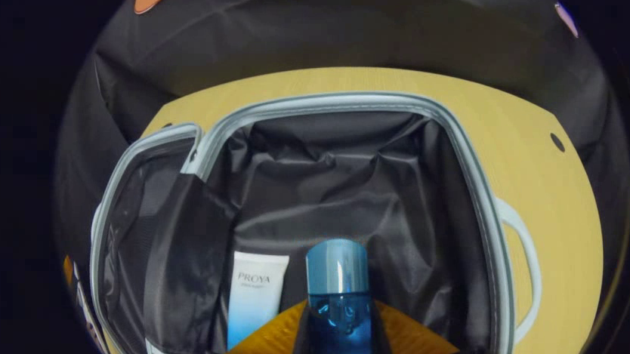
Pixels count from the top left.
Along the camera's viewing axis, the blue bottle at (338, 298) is 114 millimeters out.
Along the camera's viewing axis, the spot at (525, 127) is 340 millimeters out.
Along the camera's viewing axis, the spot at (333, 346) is 96 millimeters out.
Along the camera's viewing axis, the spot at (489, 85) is 499 millimeters out.
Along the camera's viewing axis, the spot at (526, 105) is 390 millimeters out.
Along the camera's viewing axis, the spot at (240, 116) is 271 millimeters out.
